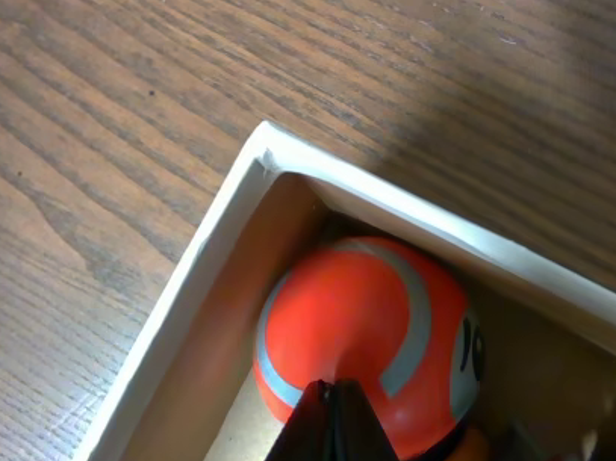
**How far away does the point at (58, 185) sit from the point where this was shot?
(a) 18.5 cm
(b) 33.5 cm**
(a)

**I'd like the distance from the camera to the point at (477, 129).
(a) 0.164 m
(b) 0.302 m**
(a)

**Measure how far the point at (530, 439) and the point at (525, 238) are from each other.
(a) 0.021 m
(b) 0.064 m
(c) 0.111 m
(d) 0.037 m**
(b)

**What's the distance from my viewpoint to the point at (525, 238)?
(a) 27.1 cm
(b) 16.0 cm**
(b)

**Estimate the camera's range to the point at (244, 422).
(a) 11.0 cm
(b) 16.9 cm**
(b)

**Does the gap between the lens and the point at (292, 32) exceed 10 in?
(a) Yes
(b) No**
(b)

